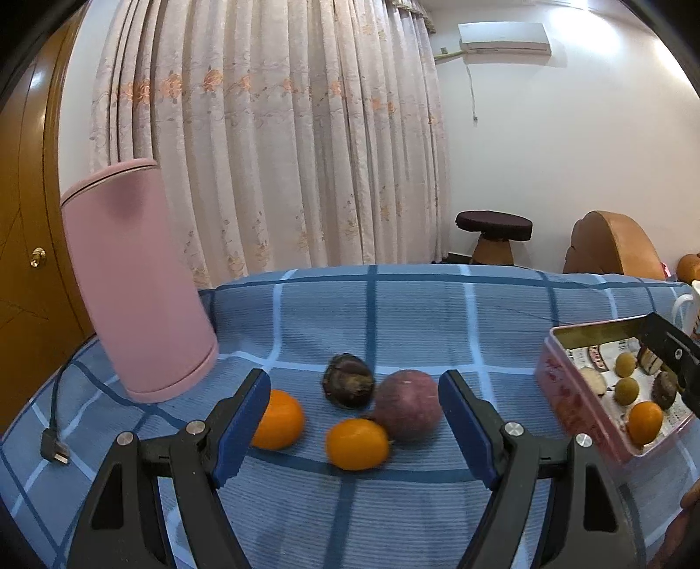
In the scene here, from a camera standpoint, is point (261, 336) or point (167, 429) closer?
point (167, 429)

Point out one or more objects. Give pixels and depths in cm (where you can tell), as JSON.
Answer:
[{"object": "tall pink cylinder", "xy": [140, 285], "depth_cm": 18.1}, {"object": "dark wrinkled fruit", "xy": [348, 388], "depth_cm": 19.8}, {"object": "blue checked cloth", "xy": [394, 315], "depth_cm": 27.0}, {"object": "black cable plug", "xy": [55, 447]}, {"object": "round purple fruit", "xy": [407, 409], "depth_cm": 15.2}]

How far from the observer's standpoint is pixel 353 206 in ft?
4.141

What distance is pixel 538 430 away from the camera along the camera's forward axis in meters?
0.153

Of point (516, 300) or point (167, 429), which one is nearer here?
point (167, 429)

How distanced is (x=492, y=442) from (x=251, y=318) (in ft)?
0.936

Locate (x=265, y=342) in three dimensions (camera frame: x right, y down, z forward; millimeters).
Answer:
(-97, 45, 290)

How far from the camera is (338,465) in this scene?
146 millimetres

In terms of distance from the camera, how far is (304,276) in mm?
309

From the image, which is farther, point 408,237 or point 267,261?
point 408,237

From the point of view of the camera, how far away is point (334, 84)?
951mm

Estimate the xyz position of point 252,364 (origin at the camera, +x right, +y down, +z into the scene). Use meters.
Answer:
(-0.104, 0.065, 0.261)

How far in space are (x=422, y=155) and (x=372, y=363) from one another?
2.008 meters

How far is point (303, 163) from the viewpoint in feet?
3.487

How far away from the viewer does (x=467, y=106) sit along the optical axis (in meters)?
1.774

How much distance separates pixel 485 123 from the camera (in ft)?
5.818

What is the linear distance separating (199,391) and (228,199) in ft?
2.590

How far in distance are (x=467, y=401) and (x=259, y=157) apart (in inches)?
44.41
